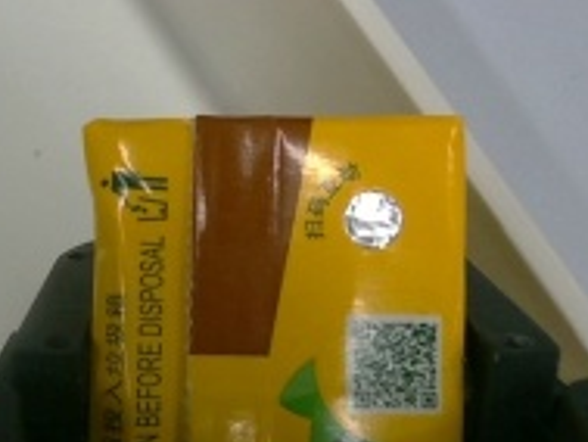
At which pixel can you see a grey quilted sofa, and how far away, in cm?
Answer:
Not found.
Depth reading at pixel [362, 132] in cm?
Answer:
7.9
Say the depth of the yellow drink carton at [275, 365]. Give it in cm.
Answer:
7.4
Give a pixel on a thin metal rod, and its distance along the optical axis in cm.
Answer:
Thin metal rod not visible.
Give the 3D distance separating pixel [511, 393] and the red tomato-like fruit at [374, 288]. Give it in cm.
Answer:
Not found.
